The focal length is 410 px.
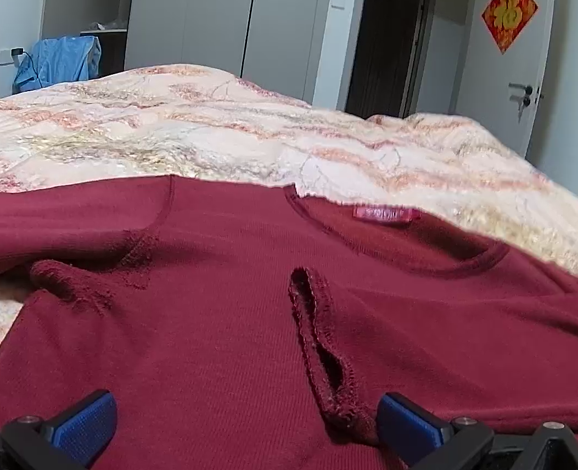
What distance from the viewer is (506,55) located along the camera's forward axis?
203.5cm

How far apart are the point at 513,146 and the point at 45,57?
274.2 cm

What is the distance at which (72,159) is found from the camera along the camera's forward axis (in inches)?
14.05

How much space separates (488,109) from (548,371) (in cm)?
250.3

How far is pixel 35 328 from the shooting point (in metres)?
0.14

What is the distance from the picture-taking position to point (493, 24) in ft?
7.03

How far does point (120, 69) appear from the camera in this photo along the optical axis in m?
2.61

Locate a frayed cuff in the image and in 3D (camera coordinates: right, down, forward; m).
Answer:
(325, 358), at (0.015, 0.049, 0.159)

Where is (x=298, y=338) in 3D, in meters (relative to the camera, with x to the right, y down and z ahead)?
(0.004, 0.043, 0.166)

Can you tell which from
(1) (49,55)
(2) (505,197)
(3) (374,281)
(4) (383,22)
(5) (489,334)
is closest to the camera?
(5) (489,334)

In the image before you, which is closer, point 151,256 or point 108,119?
point 151,256

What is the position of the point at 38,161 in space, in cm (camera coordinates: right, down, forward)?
(-24.0, -8.1, 34.2)

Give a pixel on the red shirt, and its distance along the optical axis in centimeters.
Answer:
[243,314], 17.2 centimeters

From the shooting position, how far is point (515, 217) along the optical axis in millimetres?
465

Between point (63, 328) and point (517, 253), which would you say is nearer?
point (63, 328)

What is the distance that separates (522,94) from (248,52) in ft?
5.59

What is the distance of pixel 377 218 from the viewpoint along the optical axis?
32.8cm

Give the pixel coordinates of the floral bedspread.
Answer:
[133,128]

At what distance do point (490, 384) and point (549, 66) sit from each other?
2784 mm

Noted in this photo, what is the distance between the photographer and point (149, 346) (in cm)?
14.7
